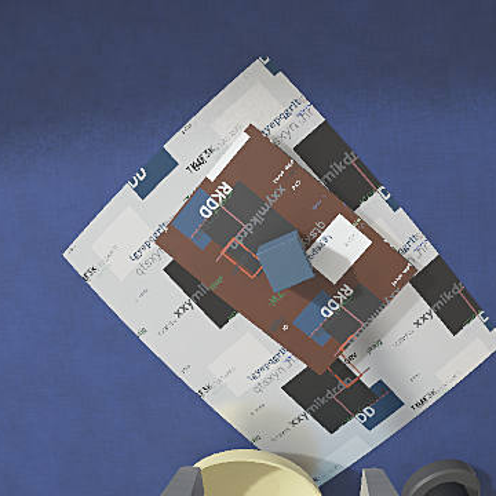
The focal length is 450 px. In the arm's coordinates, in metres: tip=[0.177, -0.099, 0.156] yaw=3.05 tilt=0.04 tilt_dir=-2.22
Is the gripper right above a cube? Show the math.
Cube: pixel (285, 262)
Where the gripper would land: (285, 256)
Gap right in the picture ≈ 0.000 m
Gap up in the picture ≈ -0.005 m
Picture right, in the arm's axes = (cos(yaw), sin(yaw)) = (cos(3.05), sin(3.05)) = (-0.996, 0.091)
Picture up, in the arm's axes = (-sin(yaw), cos(yaw)) = (-0.091, -0.996)
Move = gap right * picture right + gap up * picture up = 0.000 * (-0.996, 0.091) + (-0.005) * (-0.091, -0.996) = (0.000, 0.005) m
Goal = tip + move = (0.177, -0.099) + (0.000, 0.005) = (0.177, -0.094) m
Length of the move = sqrt(0.000^2 + 0.005^2) = 0.005 m
Lined up (within 0.02 m)? 0.005 < 0.02, so yes
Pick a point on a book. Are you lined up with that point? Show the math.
Book: pixel (266, 211)
Where the gripper would land: (285, 256)
Gap right in the picture ≈ -0.015 m
Gap up in the picture ≈ 0.031 m
Picture right, in the arm's axes = (cos(yaw), sin(yaw)) = (cos(3.05), sin(3.05)) = (-0.996, 0.091)
Picture up, in the arm's axes = (-sin(yaw), cos(yaw)) = (-0.091, -0.996)
Move = gap right * picture right + gap up * picture up = -0.015 * (-0.996, 0.091) + 0.031 * (-0.091, -0.996) = (0.012, -0.032) m
Goal = tip + move = (0.177, -0.099) + (0.012, -0.032) = (0.189, -0.131) m
Length of the move = sqrt(0.012^2 + (-0.032)^2) = 0.034 m
Lined up (within 0.02 m)? 0.034 >= 0.02, so no
